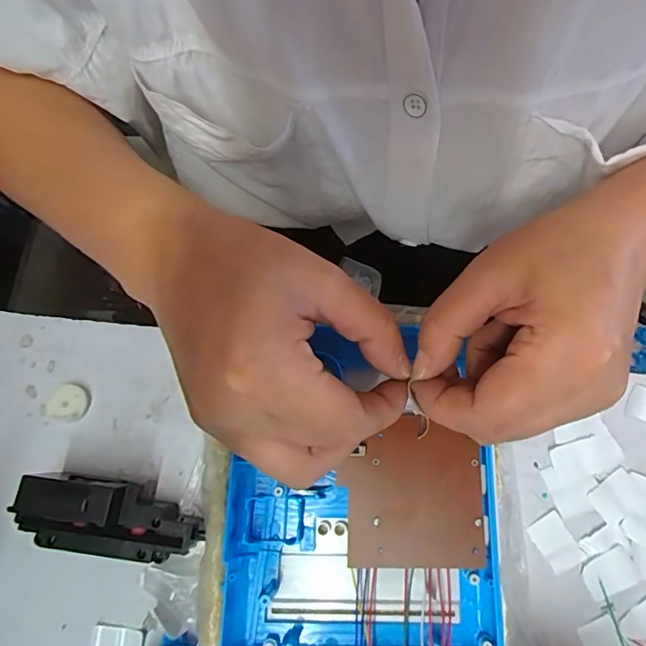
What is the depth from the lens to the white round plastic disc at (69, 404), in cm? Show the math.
Edge pixels: (44, 405), (90, 405)
True size across the line of sight ≈ 2.8 cm
Apparent size = 90 - 44 = 46 px
Focal length ≈ 480 px
Distance from the camera = focal length × true size / apparent size = 480 × 2.8 / 46 = 29.2 cm
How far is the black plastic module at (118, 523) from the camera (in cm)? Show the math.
Edge pixels: (7, 508), (204, 537)
True size across the line of sight ≈ 10.9 cm
Apparent size = √((204 - 7)² + (537 - 508)²) = 199 px
Distance from the camera = focal length × true size / apparent size = 480 × 10.9 / 199 = 26.3 cm
